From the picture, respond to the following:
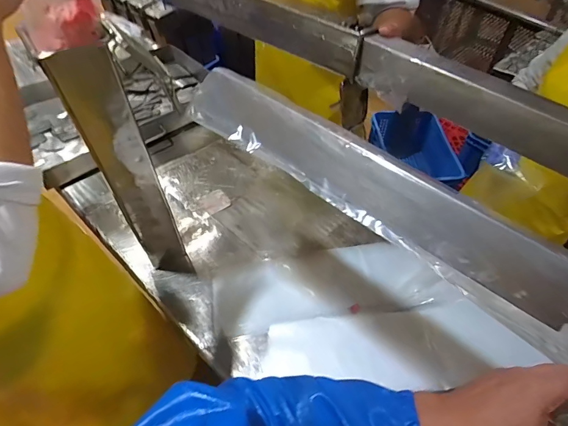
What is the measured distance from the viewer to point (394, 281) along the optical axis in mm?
954

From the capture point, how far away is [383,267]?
38.12 inches

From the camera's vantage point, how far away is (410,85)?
656 millimetres

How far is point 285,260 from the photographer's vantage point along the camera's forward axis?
3.455 feet

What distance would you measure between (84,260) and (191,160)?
58.1 centimetres

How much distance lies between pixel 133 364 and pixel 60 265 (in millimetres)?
408

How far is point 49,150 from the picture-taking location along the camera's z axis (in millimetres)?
1274

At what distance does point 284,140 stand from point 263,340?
21.30 inches

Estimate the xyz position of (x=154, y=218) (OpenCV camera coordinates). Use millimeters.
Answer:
(-303, 12, 904)

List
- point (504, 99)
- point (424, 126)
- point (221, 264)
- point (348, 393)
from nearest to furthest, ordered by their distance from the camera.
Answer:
point (348, 393) < point (504, 99) < point (221, 264) < point (424, 126)

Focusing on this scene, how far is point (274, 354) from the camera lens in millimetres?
881

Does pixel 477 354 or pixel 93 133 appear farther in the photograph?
pixel 477 354

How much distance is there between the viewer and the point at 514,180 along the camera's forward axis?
0.868 meters

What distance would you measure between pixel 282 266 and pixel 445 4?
7.062 feet

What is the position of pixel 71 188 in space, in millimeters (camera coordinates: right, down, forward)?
(-654, -75, 1209)

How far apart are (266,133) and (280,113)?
45mm

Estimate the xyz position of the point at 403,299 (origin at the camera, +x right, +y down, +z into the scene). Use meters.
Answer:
(0.316, 0.227, 0.944)

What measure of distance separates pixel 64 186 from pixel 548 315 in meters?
1.297

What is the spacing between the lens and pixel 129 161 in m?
0.745

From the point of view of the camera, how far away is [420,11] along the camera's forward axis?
2363 mm

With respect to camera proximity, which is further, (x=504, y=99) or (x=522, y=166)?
(x=522, y=166)

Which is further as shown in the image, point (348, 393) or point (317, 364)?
point (317, 364)

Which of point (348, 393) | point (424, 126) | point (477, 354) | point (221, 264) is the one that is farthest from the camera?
point (424, 126)
